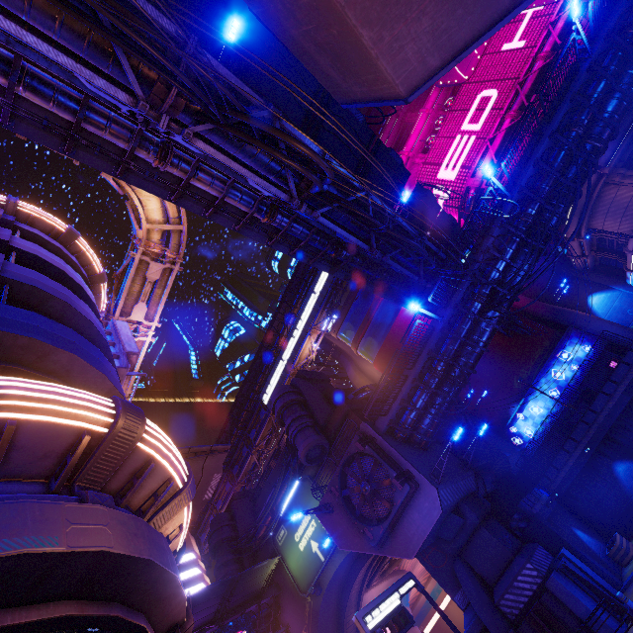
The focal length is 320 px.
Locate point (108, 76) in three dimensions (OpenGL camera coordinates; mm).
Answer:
(-5530, 6370, -8406)

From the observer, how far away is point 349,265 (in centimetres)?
2092

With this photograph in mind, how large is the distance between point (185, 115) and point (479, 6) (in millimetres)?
7389

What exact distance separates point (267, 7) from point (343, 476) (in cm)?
2117

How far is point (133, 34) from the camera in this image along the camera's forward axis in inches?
223

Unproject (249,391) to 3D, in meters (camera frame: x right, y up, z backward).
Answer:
(-12.52, -14.00, -59.34)

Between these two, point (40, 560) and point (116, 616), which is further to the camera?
point (116, 616)

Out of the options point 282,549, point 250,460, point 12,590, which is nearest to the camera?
point 12,590

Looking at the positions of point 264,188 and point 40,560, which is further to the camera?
point 264,188

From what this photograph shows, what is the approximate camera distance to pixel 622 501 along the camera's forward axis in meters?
21.0

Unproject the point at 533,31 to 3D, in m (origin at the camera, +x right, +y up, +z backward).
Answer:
(20.02, 26.31, -29.19)

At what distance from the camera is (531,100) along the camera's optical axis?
87.7 ft

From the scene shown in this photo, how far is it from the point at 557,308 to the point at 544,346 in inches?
162

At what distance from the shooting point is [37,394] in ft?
14.4

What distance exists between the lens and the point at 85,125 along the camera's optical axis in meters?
9.97

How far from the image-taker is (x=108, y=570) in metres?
3.93

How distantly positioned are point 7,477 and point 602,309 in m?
45.3

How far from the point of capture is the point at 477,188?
94.6 ft

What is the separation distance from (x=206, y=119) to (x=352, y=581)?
3329 cm

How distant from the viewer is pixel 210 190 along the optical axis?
13000 millimetres

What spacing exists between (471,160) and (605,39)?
15190 millimetres

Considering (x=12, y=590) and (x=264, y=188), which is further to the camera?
(x=264, y=188)

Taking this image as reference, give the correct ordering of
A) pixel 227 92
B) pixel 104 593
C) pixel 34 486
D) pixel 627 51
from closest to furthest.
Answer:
pixel 104 593
pixel 34 486
pixel 227 92
pixel 627 51
